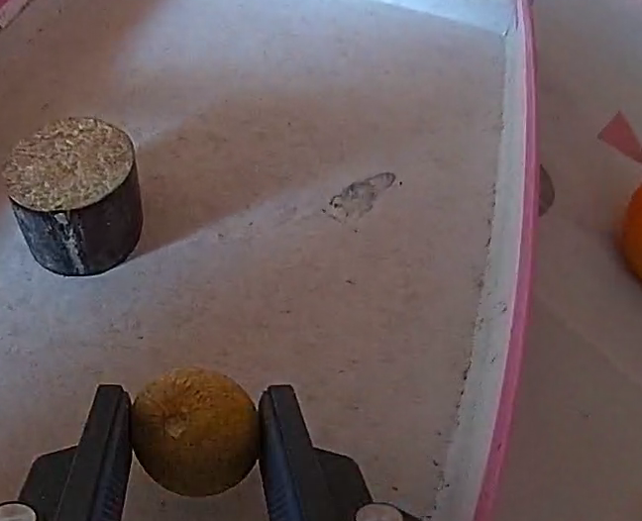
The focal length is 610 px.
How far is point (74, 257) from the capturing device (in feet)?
0.486

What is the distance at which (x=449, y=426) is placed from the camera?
0.145 metres

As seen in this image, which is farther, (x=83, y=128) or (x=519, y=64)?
(x=519, y=64)

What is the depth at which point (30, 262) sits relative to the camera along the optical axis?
15.6 cm

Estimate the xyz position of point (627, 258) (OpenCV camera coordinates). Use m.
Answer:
(0.102, 0.000, 0.182)

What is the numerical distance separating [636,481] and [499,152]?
113 millimetres

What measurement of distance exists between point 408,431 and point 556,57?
17.6cm

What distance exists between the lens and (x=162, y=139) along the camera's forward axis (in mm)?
186

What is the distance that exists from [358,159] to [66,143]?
8.8 centimetres

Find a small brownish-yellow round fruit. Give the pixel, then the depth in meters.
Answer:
(194, 434), 0.106 meters

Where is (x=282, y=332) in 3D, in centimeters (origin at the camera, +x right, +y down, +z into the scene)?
(-1.0, 1.8, 15.5)

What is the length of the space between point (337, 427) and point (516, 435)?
49mm

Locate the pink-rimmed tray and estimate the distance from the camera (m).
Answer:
(521, 184), 0.162 m

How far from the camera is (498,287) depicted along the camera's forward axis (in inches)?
6.15

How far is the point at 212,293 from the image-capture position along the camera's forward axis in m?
0.159

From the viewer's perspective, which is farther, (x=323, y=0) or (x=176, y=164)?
(x=323, y=0)

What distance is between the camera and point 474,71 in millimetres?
220

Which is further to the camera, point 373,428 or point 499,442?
point 373,428

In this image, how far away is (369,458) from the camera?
139 mm
